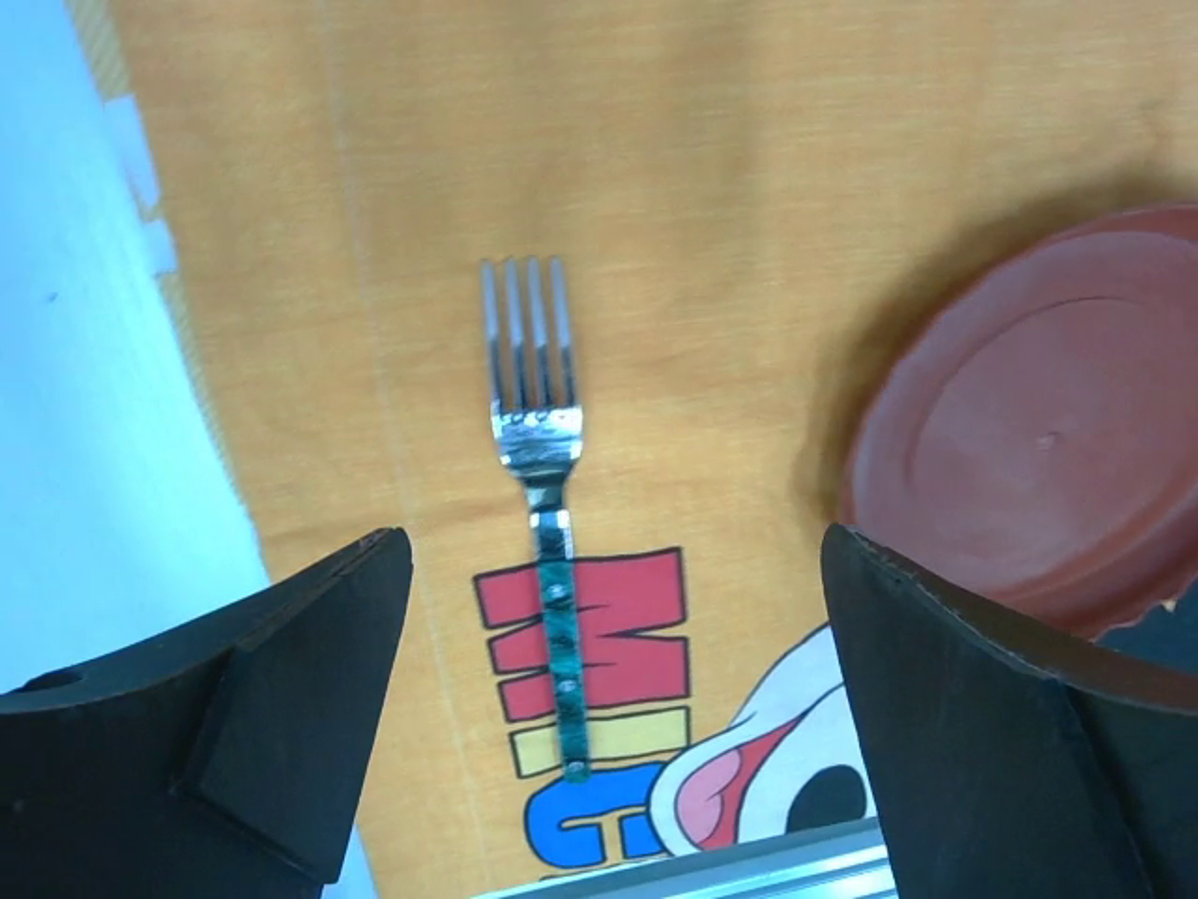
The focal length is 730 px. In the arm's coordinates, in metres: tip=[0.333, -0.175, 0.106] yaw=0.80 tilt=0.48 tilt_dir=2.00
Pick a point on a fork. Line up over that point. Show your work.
Fork: pixel (543, 487)
Going straight down, the gripper lands at: (566, 408)
Error right in the picture ≈ -0.007 m
Error up in the picture ≈ -0.028 m
Picture right, in the arm's axes = (cos(yaw), sin(yaw)) = (cos(0.80), sin(0.80)) = (0.697, 0.717)
Picture up, in the arm's axes = (-sin(yaw), cos(yaw)) = (-0.717, 0.697)
Move = error right × picture right + error up × picture up = -0.007 × (0.697, 0.717) + (-0.028) × (-0.717, 0.697) = (0.015, -0.025) m
New position = tip + move = (0.333, -0.175) + (0.015, -0.025) = (0.348, -0.200) m
Length of the move = √(0.015² + (-0.025)²) = 0.029 m
Lined up already (within 0.02 m)? 0.029 ≥ 0.02, so no
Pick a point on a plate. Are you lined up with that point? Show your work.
Plate: pixel (1049, 450)
Going straight down, the gripper lands at: (566, 408)
Error right in the picture ≈ 0.174 m
Error up in the picture ≈ -0.030 m
Picture right, in the arm's axes = (cos(yaw), sin(yaw)) = (cos(0.80), sin(0.80)) = (0.697, 0.717)
Picture up, in the arm's axes = (-sin(yaw), cos(yaw)) = (-0.717, 0.697)
Move = error right × picture right + error up × picture up = 0.174 × (0.697, 0.717) + (-0.030) × (-0.717, 0.697) = (0.143, 0.104) m
New position = tip + move = (0.333, -0.175) + (0.143, 0.104) = (0.476, -0.071) m
Length of the move = √(0.143² + 0.104²) = 0.177 m
Lined up (within 0.02 m)? 0.177 ≥ 0.02, so no
